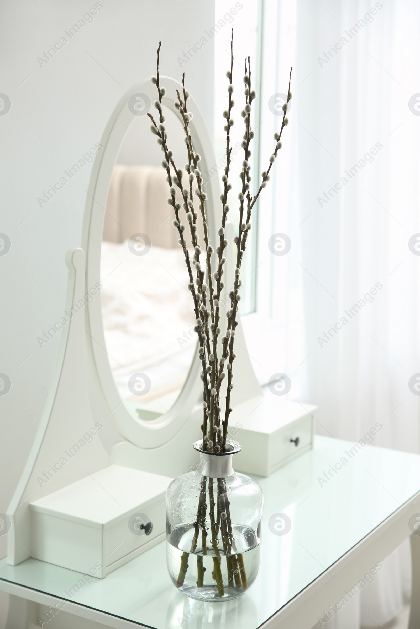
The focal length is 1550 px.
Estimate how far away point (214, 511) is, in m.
2.296
